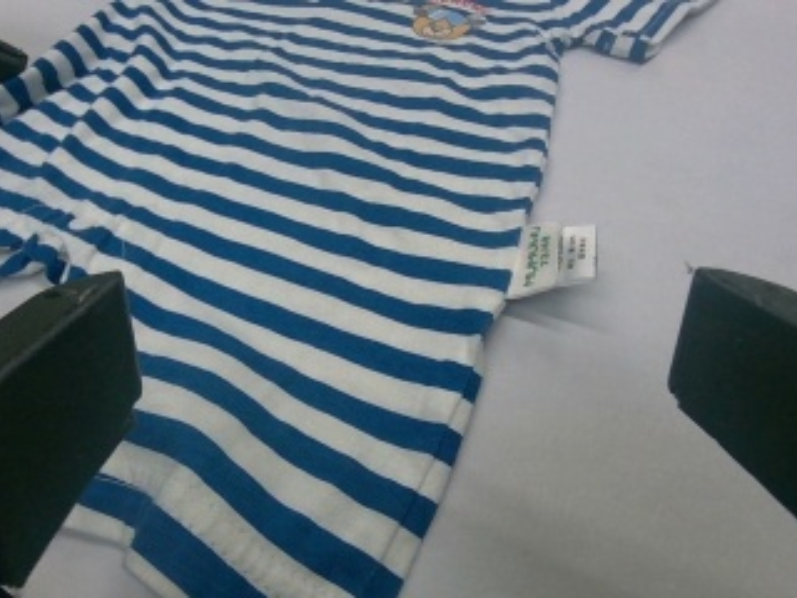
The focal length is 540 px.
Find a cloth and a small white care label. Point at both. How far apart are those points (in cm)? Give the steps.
Cloth: pixel (272, 155), depth ≈ 22.7 cm
Small white care label: pixel (559, 247), depth ≈ 16.9 cm
Gap across the image ≈ 10.9 cm
Depth gap = 22.7 − 16.9 = 5.8 cm
Total distance = √(gap across the image² + depth gap²) = √(10.9² + 5.8²) = 12.3 cm
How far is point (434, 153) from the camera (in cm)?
21.9
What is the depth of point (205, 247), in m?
0.193
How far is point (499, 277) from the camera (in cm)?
17.0
